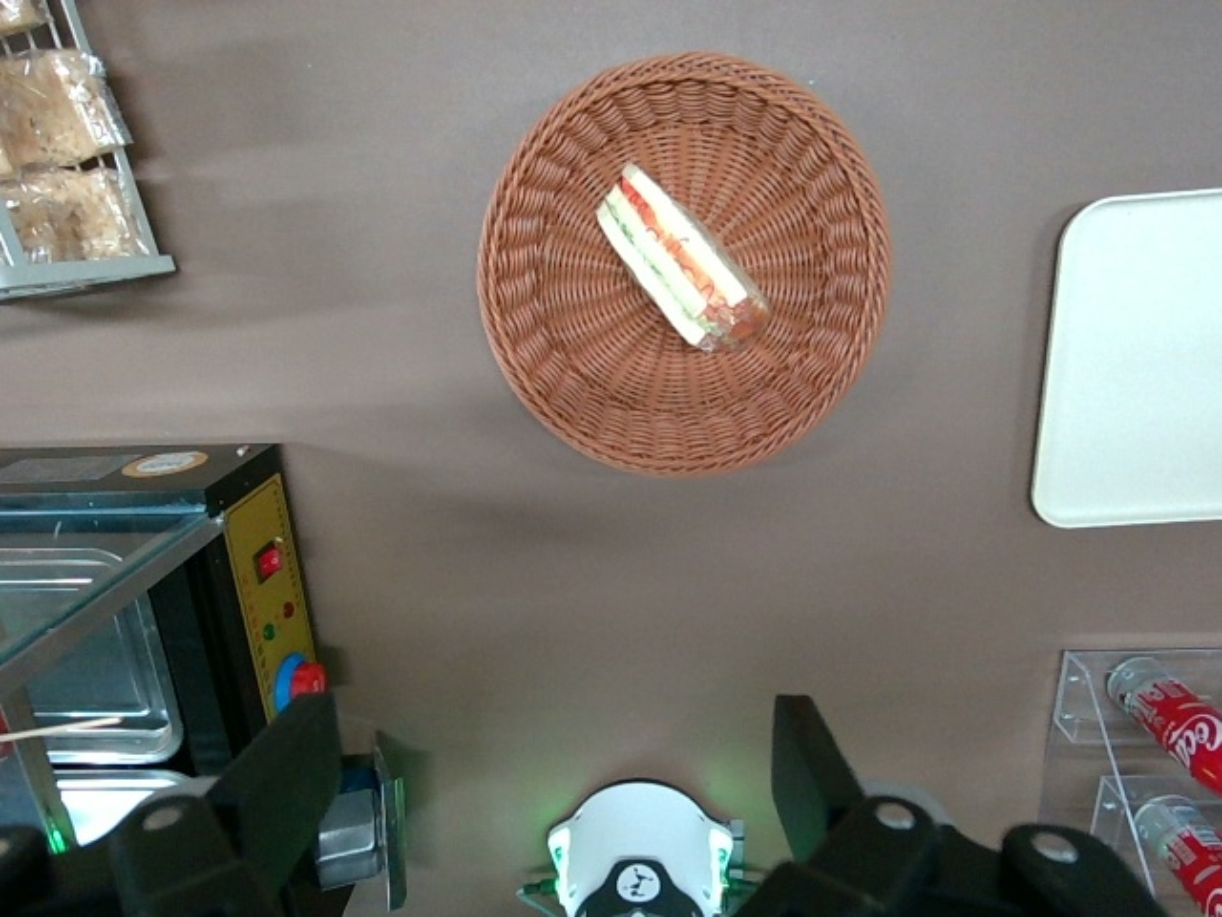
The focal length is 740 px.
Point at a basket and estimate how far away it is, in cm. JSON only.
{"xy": [575, 363], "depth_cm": 59.4}
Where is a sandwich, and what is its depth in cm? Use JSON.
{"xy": [682, 256], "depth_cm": 48.3}
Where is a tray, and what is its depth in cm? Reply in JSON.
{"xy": [1127, 363], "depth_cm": 58.8}
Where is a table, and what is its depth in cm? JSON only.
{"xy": [575, 572], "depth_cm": 66.9}
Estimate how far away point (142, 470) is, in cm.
57.5
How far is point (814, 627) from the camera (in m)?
0.68
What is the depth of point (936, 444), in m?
0.62
